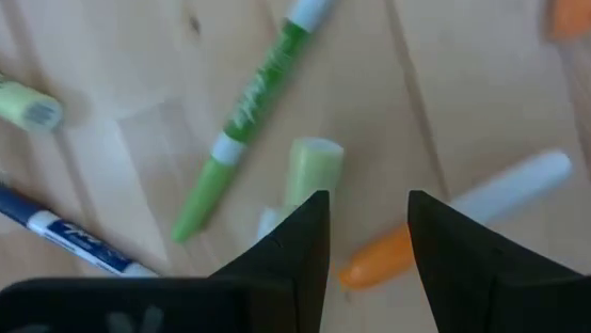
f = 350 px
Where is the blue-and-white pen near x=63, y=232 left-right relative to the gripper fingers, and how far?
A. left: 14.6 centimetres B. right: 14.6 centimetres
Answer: A
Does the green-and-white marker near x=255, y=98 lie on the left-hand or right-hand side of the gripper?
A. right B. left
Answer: B
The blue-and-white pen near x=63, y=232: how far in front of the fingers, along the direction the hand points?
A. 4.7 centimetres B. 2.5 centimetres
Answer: A
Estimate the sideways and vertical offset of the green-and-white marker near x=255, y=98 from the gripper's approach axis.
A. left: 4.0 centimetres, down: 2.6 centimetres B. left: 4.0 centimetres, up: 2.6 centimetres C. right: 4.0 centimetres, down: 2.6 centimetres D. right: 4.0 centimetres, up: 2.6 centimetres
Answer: B
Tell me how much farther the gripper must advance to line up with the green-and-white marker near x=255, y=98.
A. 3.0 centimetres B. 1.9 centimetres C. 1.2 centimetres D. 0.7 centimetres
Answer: A
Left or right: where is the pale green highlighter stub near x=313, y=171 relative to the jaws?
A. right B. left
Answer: B
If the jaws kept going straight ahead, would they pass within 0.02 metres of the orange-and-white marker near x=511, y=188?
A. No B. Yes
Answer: A
